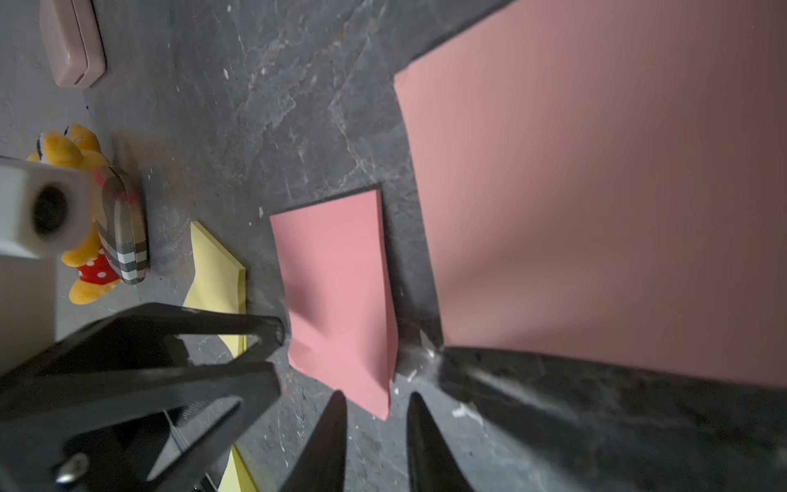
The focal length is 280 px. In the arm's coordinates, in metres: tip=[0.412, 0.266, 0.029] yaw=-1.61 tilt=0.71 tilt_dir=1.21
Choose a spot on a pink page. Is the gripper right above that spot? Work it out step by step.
Pink page: pixel (597, 120)
Spot straight below the gripper: (410, 374)
Offset right in the image ≈ 0.046 m
Offset up in the image ≈ 0.082 m
Image right, in the arm's axes = (cos(yaw), sin(yaw)) = (cos(-1.61), sin(-1.61)) = (-0.039, -0.999)
Image up, in the arm's axes = (-sin(yaw), cos(yaw)) = (0.999, -0.039)
Move = offset right · image right + offset up · image up = 0.046 · (-0.039, -0.999) + 0.082 · (0.999, -0.039) = (0.080, -0.049) m
New position = tip + move = (0.412, 0.266) + (0.080, -0.049) = (0.492, 0.217) m
Length of the move = √(0.080² + (-0.049)²) = 0.094 m
Lined up (within 0.02 m)? 0.094 ≥ 0.02, so no
